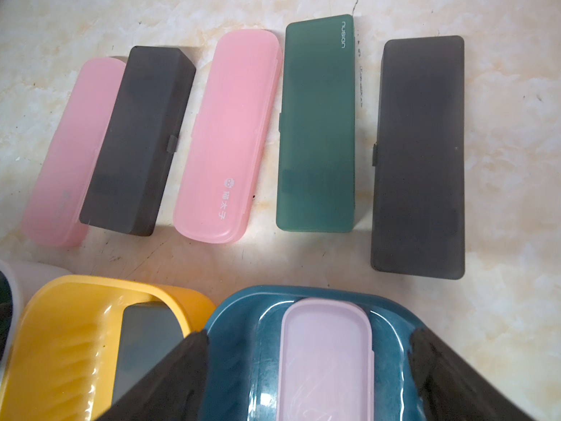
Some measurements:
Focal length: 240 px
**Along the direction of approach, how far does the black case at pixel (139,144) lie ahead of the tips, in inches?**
It's 8.2 in.

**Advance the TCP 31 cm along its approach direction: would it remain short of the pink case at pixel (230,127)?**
No.

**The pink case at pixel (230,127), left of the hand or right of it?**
Easy: left.

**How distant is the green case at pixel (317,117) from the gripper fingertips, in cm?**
approx 19.5 cm

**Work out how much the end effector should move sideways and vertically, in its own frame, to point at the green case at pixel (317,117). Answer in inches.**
It's 0.2 in to the right and 2.4 in up.

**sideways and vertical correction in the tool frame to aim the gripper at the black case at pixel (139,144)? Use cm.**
To center the black case at pixel (139,144) on the tool axis, the gripper moves 19.0 cm to the left and 3.2 cm up.

